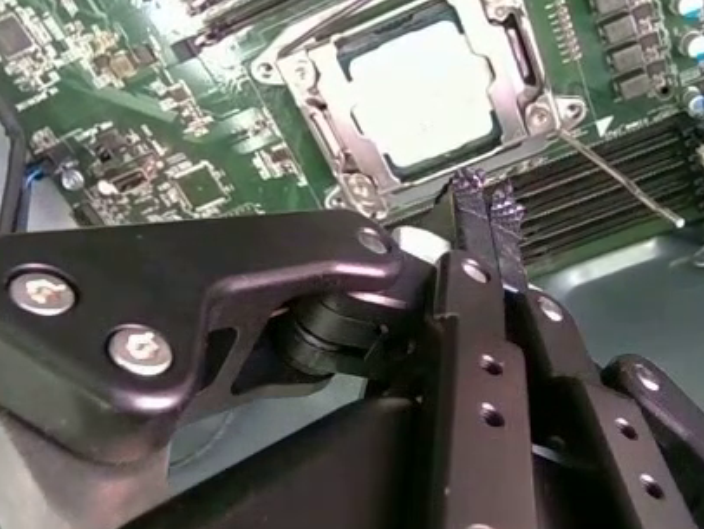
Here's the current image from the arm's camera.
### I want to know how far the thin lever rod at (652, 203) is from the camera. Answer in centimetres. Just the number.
25.2

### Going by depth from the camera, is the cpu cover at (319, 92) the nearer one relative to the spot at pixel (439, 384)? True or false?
false

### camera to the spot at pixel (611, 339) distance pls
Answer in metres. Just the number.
0.237

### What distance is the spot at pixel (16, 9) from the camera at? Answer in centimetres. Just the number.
23.9

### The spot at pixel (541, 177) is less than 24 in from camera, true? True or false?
true

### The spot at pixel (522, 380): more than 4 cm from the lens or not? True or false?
true

